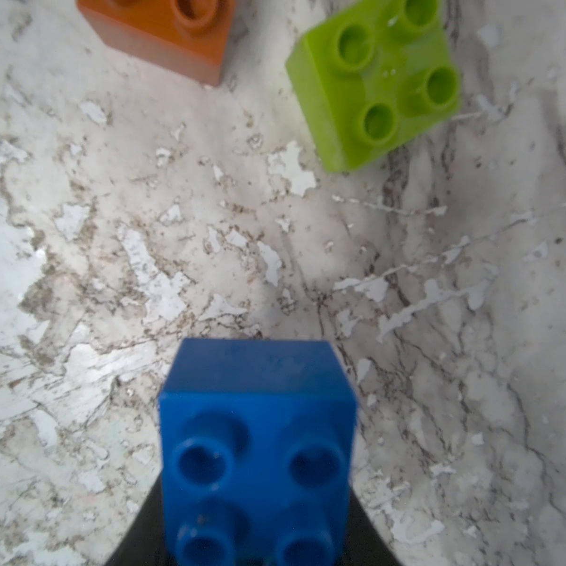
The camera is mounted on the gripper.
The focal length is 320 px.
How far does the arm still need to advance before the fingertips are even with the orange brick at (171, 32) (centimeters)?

2.2 centimeters.

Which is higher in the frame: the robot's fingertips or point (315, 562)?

The robot's fingertips.

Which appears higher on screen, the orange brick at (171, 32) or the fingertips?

The orange brick at (171, 32).

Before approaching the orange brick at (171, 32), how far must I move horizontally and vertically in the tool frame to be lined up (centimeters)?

Left by 1.6 centimeters and up by 10.2 centimeters.

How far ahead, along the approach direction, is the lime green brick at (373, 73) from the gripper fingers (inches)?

1.1 inches.

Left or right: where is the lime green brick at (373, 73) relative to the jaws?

Right.

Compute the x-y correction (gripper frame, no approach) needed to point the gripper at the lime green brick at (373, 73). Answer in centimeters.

Right by 3.1 centimeters and up by 9.5 centimeters.

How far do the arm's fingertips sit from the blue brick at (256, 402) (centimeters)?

4.9 centimeters.

